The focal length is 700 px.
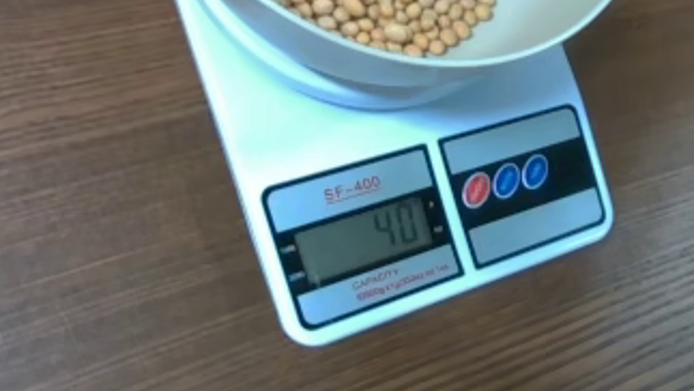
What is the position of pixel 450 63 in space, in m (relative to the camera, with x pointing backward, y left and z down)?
(-0.198, -0.030, -0.038)

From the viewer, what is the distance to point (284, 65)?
25.0 cm

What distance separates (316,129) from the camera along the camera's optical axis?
27.2 cm

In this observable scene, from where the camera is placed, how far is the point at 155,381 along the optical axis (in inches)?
10.53

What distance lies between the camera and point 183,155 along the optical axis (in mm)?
286

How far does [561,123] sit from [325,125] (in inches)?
4.08

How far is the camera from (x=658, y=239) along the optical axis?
0.315m

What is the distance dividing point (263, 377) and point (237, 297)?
0.032 metres

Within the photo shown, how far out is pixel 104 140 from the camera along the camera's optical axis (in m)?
0.282

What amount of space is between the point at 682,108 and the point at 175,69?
23.9cm

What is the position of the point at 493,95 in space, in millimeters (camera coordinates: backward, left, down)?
(-290, -62, -42)

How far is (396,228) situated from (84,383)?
123 millimetres

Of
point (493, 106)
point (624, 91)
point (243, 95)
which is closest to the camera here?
point (243, 95)

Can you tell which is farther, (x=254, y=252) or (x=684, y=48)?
(x=684, y=48)

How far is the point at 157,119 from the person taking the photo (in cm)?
28.7

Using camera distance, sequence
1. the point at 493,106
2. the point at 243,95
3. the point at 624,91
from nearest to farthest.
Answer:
1. the point at 243,95
2. the point at 493,106
3. the point at 624,91

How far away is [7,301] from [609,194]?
0.247m

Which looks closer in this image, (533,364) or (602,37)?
(533,364)

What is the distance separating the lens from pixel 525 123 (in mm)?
292

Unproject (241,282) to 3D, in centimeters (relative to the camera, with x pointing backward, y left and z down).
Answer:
(-27.9, 3.9, 3.4)

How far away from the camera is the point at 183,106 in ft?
0.950

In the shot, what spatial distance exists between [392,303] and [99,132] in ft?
0.416

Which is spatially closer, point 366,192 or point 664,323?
point 366,192
